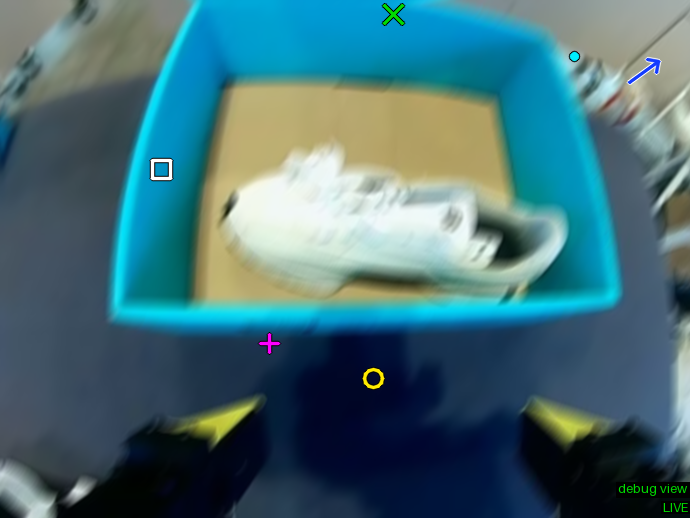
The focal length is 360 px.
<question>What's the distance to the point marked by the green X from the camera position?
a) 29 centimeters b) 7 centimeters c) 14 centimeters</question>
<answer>a</answer>
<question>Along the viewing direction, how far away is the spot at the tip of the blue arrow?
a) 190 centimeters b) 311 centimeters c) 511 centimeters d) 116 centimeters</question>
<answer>d</answer>
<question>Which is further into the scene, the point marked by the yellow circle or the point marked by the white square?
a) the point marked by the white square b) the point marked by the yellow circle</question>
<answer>b</answer>
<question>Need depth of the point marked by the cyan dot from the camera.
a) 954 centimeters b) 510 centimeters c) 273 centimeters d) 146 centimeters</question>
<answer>d</answer>
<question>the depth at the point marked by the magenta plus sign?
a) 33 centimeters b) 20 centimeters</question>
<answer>a</answer>
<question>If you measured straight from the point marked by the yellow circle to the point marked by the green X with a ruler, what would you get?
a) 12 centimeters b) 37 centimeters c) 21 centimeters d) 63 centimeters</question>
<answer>b</answer>
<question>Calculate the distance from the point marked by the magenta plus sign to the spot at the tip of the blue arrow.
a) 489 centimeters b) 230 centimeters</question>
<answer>b</answer>
